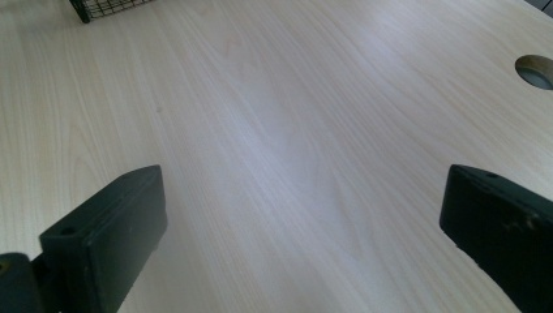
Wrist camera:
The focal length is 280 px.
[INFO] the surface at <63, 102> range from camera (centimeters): 28.3
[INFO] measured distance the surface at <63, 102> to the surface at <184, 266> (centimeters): 21.4
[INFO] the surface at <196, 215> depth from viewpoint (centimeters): 22.5
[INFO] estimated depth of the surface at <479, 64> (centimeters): 29.6
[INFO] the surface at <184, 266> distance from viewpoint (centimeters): 20.7
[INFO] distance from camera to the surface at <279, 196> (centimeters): 23.2
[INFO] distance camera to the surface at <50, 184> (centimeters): 24.1
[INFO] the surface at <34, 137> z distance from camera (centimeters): 26.4
